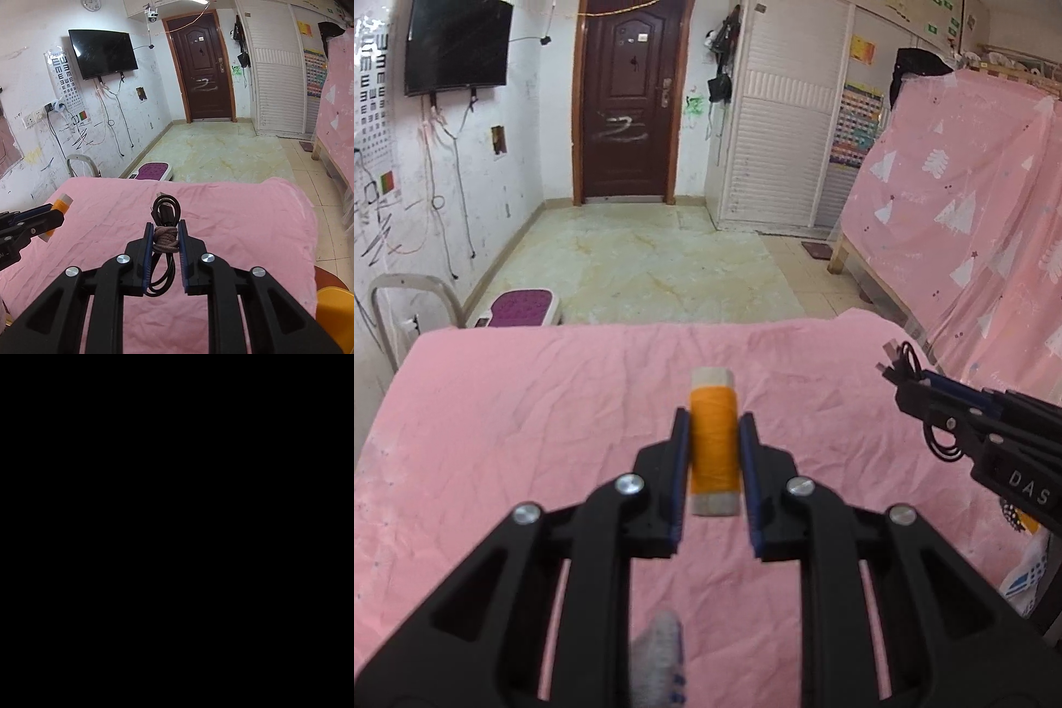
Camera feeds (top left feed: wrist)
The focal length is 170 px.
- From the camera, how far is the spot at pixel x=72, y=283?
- 0.05 m
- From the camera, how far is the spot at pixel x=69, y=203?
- 0.15 m
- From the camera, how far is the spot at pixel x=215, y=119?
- 2.83 m
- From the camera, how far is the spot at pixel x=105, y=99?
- 1.42 m
